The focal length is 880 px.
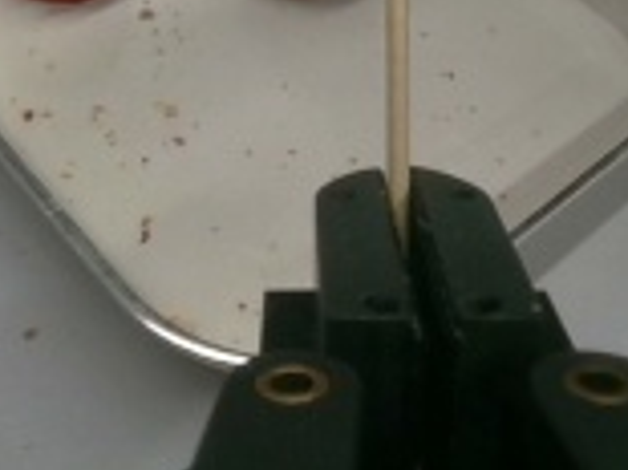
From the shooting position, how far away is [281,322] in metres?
0.085

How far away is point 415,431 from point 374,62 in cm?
12.3

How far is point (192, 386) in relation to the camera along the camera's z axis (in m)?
0.145

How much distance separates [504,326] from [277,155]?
0.102 m

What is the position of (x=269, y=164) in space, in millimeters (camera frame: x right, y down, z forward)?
(-9, -14, 169)

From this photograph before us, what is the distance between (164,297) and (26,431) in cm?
3.0

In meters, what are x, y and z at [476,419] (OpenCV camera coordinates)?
(0.014, 0.016, 0.076)

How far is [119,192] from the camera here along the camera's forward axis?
6.27 inches

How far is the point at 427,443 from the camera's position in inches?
3.22

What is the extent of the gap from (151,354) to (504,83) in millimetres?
99

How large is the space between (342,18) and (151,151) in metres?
0.058

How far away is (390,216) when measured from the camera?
0.306 feet

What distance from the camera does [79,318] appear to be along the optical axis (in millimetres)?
148

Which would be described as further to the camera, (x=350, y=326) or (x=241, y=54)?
(x=241, y=54)

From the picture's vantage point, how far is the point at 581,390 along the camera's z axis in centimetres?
6.9

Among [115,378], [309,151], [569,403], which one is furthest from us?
[309,151]

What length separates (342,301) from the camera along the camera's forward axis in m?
0.079

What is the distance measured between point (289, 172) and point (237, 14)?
4.3 cm

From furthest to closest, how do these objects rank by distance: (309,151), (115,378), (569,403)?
(309,151) → (115,378) → (569,403)

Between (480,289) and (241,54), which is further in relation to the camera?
(241,54)

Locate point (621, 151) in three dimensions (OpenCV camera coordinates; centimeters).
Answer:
(5.8, -1.6, 16.7)

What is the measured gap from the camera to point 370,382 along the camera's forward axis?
77 millimetres

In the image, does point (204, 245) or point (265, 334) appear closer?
point (265, 334)
